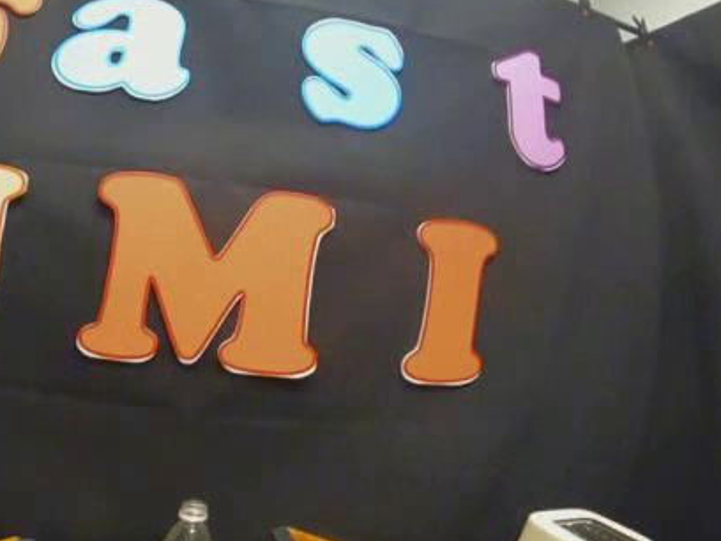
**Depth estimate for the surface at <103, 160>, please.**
75.8 cm

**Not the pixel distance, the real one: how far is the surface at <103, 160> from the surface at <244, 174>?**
21.7 cm

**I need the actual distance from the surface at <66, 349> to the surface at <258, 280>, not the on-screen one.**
31.3 cm

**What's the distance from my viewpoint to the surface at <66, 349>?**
73.7 cm

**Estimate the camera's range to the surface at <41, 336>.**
72.3 cm

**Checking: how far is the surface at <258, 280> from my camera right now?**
83.8 cm

